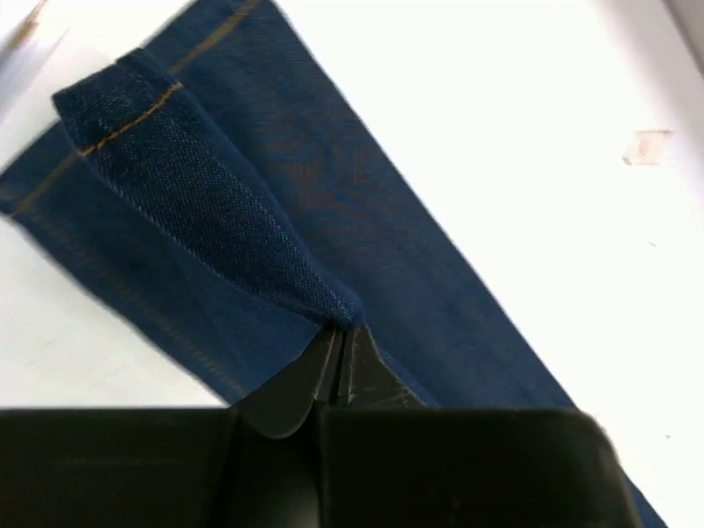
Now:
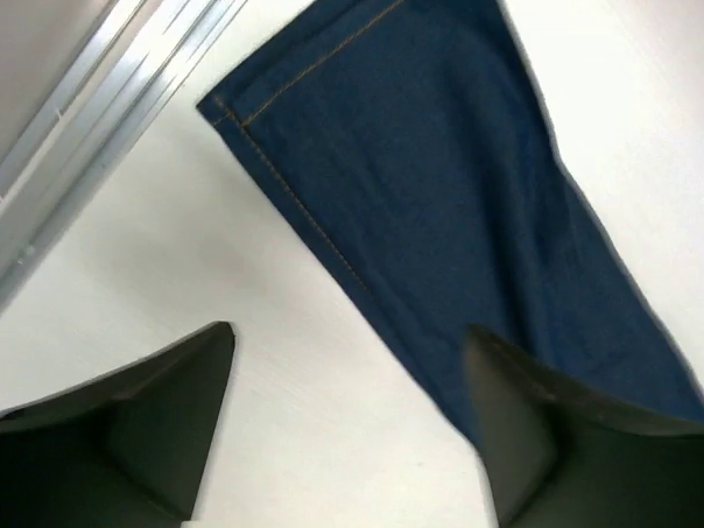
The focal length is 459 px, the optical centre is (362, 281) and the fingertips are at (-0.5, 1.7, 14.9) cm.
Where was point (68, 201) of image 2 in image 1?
out of view
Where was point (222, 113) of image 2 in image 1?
[17, 206]
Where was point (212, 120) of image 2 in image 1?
[9, 213]
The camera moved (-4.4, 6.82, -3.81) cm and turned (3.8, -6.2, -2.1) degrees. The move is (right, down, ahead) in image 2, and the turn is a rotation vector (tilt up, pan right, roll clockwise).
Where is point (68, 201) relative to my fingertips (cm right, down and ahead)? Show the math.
Same point in image 1: out of view, so can't triangulate
Estimated depth ≈ 27.6 cm
Right of the camera ≈ -18.0 cm
Down from the camera ≈ -4.9 cm
From the fingertips = (right, down, depth) - fingertips = (-18.0, -4.9, 27.6) - (-0.5, 1.7, 14.9) = (-17.5, -6.6, 12.7) cm
Between the fingers? no
